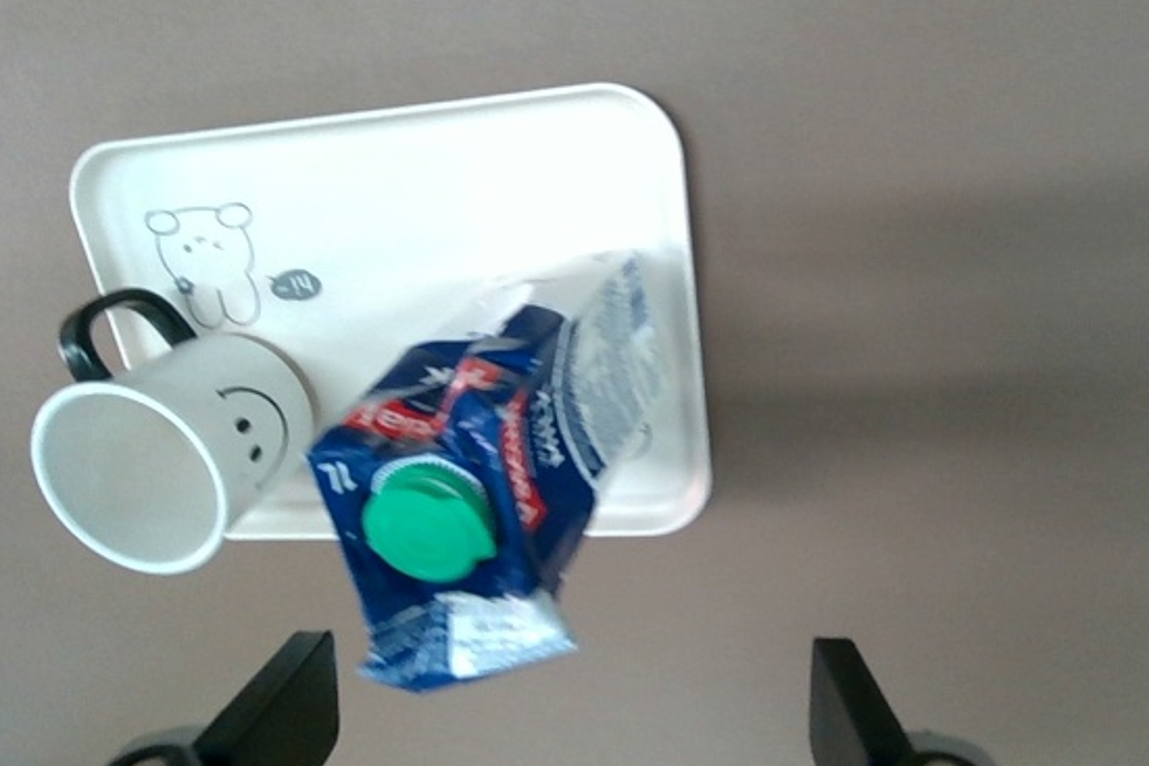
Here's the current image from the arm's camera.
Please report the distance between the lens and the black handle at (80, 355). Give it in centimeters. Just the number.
34.8
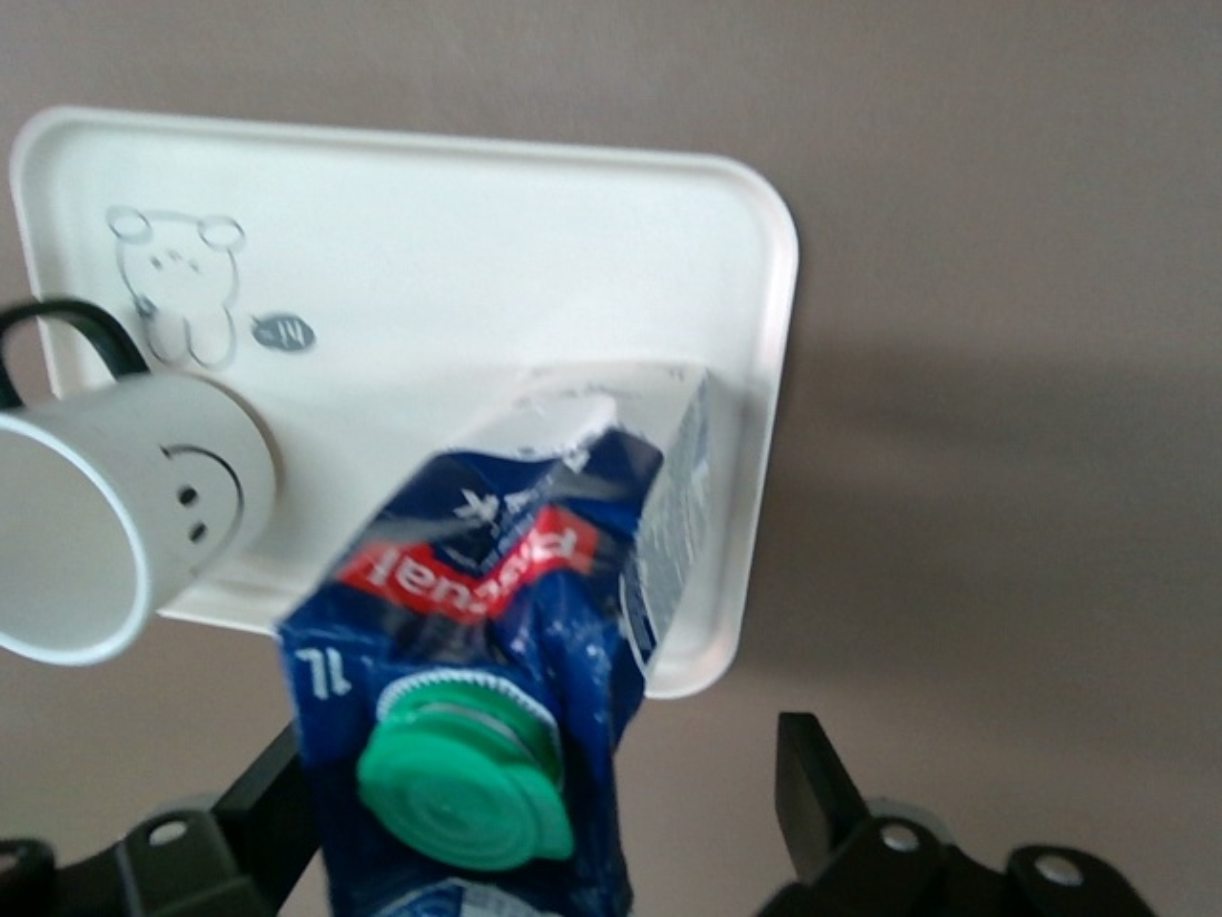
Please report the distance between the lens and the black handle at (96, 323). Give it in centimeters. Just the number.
29.0
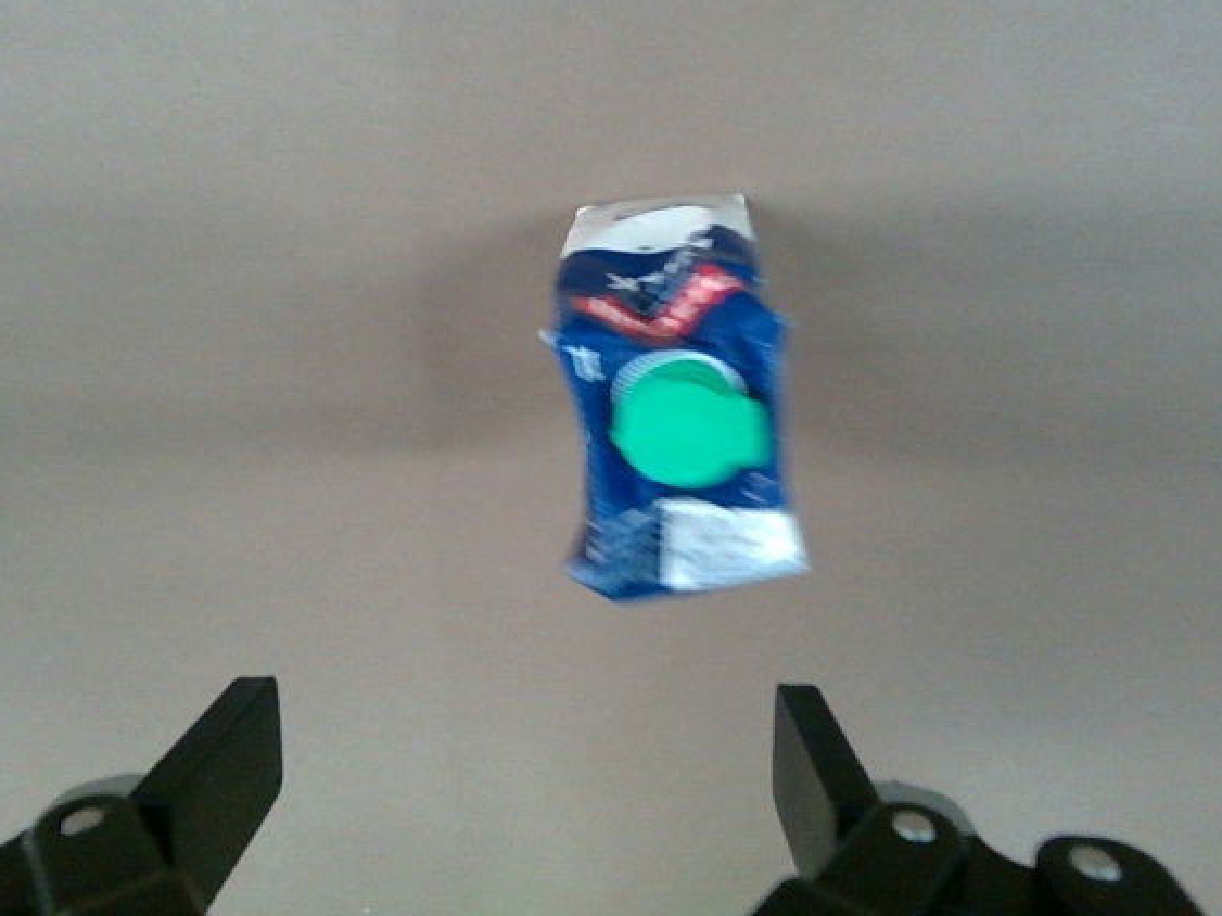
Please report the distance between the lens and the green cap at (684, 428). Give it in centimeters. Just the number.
20.8
